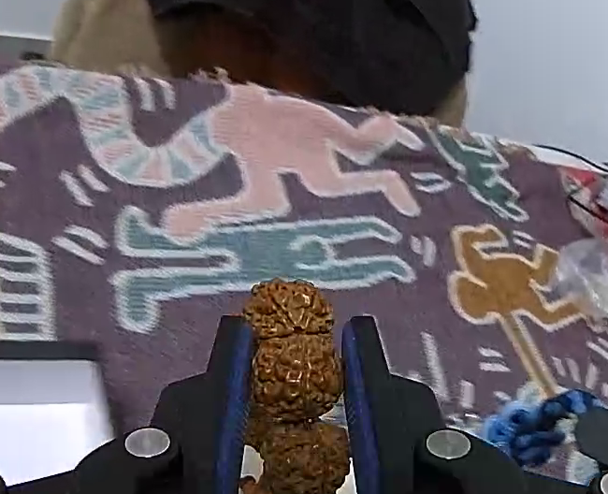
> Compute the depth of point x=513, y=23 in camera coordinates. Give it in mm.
1218 millimeters
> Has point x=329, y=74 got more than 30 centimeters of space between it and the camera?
yep
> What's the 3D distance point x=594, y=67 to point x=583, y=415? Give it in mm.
1067 millimeters
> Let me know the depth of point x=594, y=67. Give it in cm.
103.3 centimeters
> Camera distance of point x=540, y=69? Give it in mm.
1161 millimeters
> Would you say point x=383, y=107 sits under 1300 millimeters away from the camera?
yep
